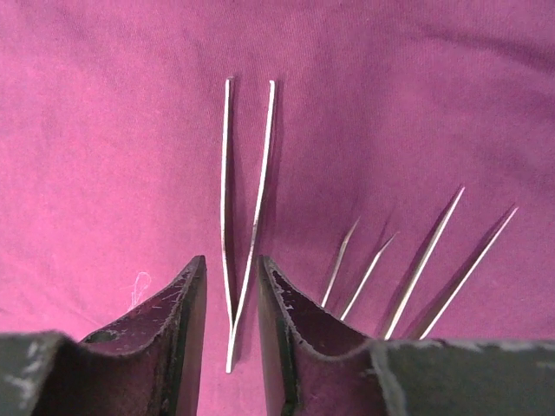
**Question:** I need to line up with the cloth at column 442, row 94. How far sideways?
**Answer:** right: 6.8 cm

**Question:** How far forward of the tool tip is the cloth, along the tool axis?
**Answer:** 2.3 cm

